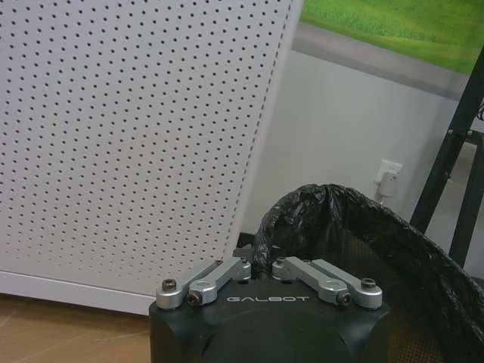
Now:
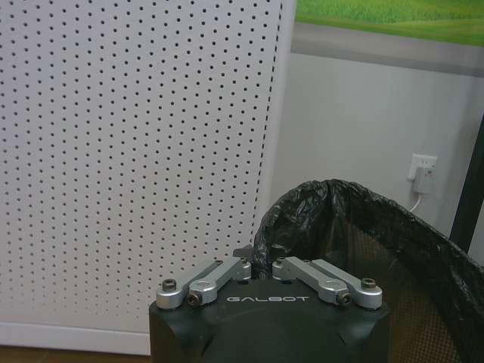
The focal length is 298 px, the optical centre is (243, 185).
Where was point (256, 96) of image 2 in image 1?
[253, 96]
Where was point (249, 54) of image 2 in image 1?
[251, 57]
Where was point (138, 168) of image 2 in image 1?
[138, 145]
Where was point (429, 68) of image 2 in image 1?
[408, 83]
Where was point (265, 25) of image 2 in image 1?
[270, 31]
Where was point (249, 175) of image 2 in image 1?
[238, 164]
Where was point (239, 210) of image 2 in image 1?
[226, 193]
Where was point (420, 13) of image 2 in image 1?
[407, 32]
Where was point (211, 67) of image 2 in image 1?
[217, 62]
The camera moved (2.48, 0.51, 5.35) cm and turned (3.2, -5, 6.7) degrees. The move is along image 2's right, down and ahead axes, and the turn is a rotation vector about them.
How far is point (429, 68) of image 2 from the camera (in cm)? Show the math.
Same point in image 1: (408, 83)
Lens distortion: small
Corrected for the turn = (408, 83) rotated by (-3.2, 5, -6.7) degrees = (427, 76)
Shift in y = 76 - 68 = 8 px, too small to triangulate
Depth by eye: about 89.2 cm
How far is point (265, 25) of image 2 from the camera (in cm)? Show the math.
Same point in image 1: (270, 31)
Lens distortion: small
Corrected for the turn = (270, 31) rotated by (-3.2, 5, -6.7) degrees = (278, 47)
Shift in y = 47 - 25 = 22 px
Pixels from centre = 47 - 185 = -138 px
Depth = (focal length * move down - pixels from centre * move ahead) / shift = (298 * 0.51 - (-138) * 5.35) / 22 = (151.98 - (-738.3)) / 22 = 890.28 / 22 = 40.5 cm
